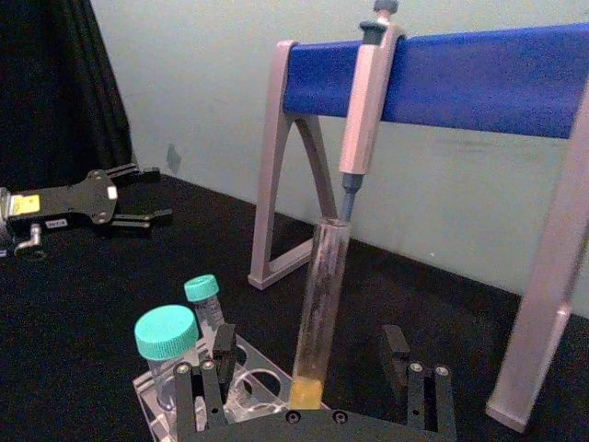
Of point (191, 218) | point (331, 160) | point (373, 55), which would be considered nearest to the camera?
point (373, 55)

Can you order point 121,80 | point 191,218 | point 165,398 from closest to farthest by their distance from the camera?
point 165,398
point 191,218
point 121,80

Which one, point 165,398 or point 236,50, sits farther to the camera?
point 236,50

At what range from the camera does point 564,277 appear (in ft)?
0.758

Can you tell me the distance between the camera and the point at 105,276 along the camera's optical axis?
487mm

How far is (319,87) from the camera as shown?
13.87 inches

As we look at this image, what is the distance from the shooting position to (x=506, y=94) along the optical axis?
0.799 ft

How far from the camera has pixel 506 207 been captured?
38.5 cm

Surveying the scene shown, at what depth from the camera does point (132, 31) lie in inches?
30.59

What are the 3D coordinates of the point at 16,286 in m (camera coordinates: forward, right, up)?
(0.477, -0.367, -0.087)

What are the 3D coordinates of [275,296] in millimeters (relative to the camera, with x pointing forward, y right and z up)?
(430, -19, -90)

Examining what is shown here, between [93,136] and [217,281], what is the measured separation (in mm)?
681

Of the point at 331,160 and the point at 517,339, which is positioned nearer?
the point at 517,339

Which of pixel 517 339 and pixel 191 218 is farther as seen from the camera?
pixel 191 218

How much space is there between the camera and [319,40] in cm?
47.2

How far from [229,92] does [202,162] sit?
0.631 feet

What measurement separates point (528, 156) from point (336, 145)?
0.776 ft

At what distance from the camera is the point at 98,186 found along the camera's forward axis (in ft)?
1.280

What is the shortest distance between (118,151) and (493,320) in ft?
3.075

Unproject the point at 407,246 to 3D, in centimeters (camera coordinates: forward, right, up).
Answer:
(48.7, 15.5, -3.4)

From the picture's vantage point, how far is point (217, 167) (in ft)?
2.427

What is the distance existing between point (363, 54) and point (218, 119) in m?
0.449

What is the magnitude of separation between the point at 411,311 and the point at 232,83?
18.39 inches
